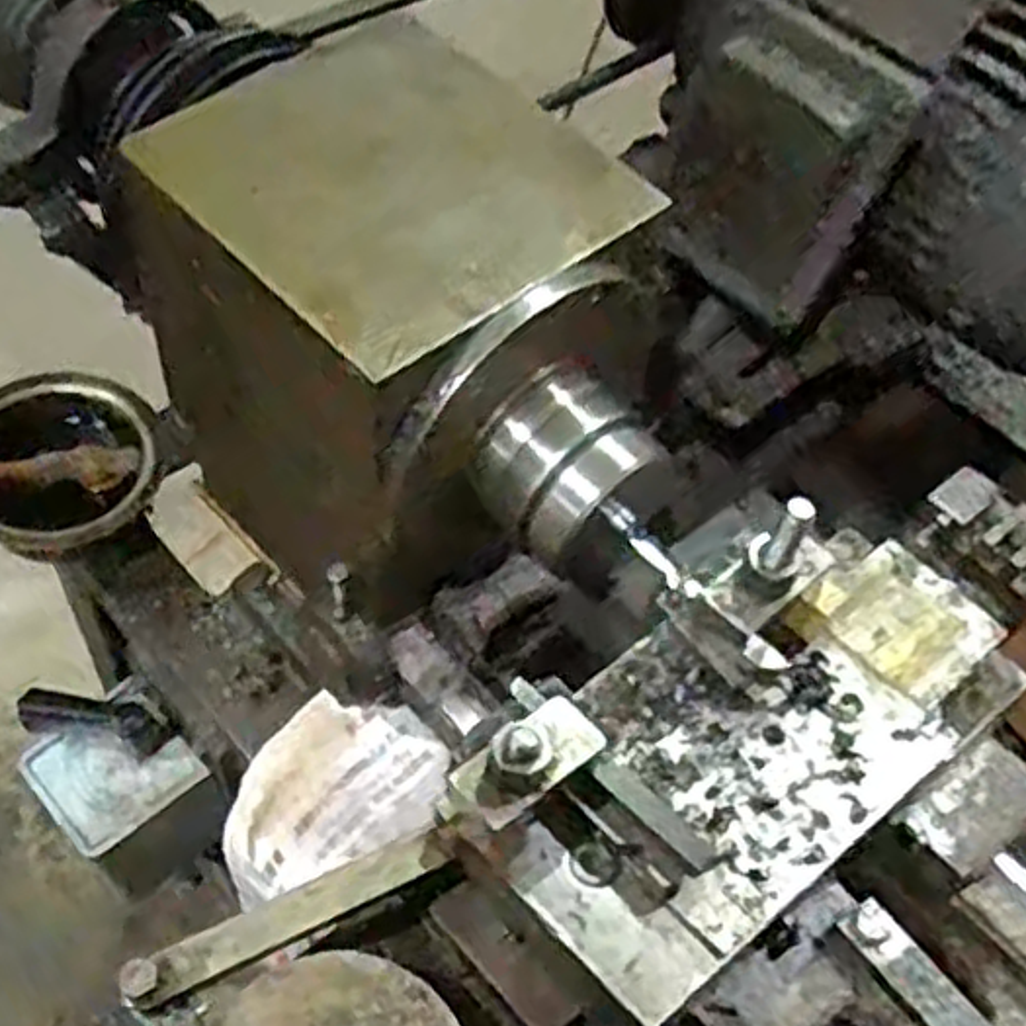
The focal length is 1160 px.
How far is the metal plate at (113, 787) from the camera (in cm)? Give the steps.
Edges: (59, 830), (180, 738)
True span ≈ 9.6 cm
Span in the image = √((180 - 59)² + (830 - 738)²) = 152 px
Distance = focal length · true span / span in the image = 1160 · 9.6 / 152 = 73.3 cm
